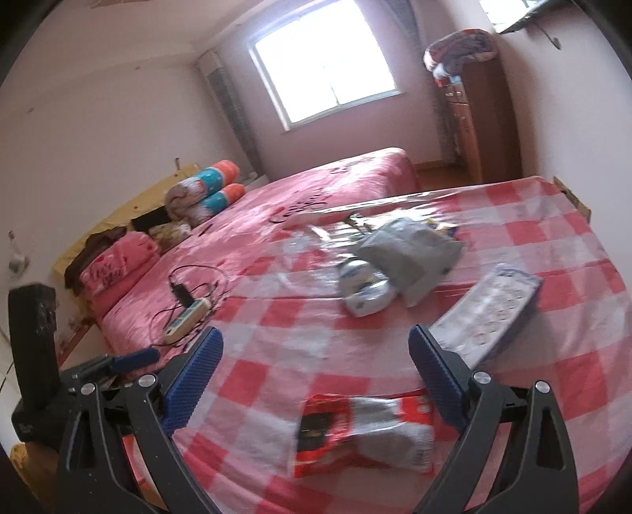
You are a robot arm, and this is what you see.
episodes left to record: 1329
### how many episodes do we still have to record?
1329 episodes

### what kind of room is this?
It looks like a bedroom with a bed, a window and a wooden cabinet.

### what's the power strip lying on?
It's lying on the pink bedspread.

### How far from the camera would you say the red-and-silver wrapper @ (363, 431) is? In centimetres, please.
13.5 cm

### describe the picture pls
A two-fingered gripper faces a table with a checked cover holding a few packets and a pale box-like item, with a pink-covered bed and a bright window behind.

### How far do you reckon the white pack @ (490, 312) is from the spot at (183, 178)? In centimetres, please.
276.9 cm

